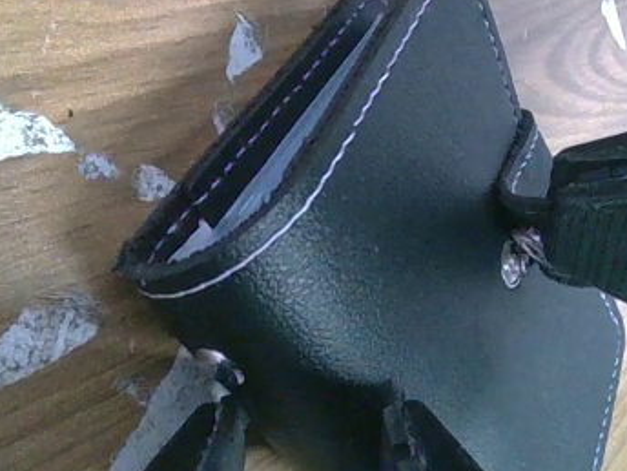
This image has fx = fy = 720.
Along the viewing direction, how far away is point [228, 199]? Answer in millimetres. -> approximately 94 millimetres
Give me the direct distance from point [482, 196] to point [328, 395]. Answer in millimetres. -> approximately 44 millimetres
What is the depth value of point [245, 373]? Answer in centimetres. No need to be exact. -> approximately 8 centimetres
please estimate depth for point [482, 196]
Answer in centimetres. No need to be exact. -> approximately 11 centimetres
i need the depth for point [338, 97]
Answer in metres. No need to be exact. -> approximately 0.09 metres
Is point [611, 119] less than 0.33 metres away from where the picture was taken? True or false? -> true
